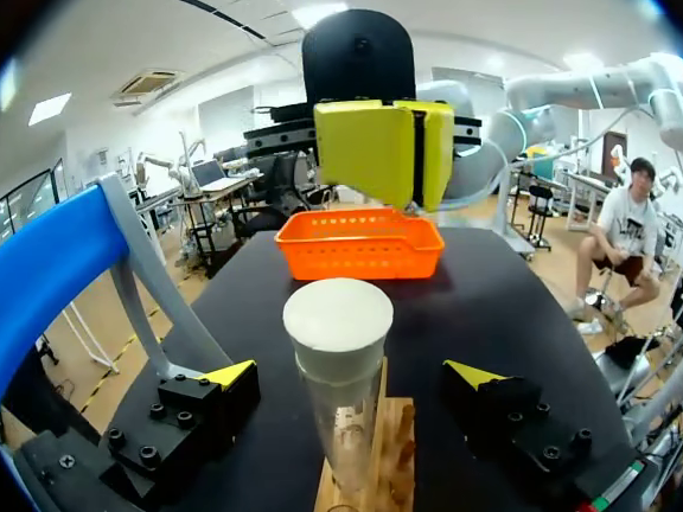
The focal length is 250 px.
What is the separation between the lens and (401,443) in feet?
0.581

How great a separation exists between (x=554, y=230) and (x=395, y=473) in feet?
11.836

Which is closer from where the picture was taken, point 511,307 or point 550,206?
point 511,307

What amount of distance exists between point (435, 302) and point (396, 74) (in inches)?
13.30

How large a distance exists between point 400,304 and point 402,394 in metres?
0.162

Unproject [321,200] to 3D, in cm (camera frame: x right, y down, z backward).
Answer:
(-15.8, -44.5, -199.5)

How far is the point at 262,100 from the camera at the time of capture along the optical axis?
453.8 centimetres

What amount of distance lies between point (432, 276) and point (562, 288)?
74.76 inches

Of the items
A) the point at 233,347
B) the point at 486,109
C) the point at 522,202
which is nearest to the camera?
the point at 233,347

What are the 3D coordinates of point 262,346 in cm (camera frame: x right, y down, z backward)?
(-11.1, 12.5, -32.4)

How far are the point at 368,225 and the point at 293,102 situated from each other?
17.078ft

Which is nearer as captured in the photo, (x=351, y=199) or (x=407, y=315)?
(x=407, y=315)

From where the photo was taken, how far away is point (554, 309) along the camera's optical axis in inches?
12.33

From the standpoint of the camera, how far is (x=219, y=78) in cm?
328.5

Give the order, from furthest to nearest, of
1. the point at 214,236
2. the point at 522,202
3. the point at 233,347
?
the point at 522,202, the point at 214,236, the point at 233,347

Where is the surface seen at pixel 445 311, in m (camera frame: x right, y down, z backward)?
(0.158, 0.083, -0.355)

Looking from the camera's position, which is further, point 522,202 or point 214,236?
point 522,202

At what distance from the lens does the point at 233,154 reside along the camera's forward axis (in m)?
5.091

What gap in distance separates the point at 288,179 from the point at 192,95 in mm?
4273

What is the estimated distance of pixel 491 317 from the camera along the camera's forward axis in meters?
0.329

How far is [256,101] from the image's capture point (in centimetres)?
456.5

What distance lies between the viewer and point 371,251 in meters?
0.411

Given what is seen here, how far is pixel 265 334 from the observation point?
1.131ft
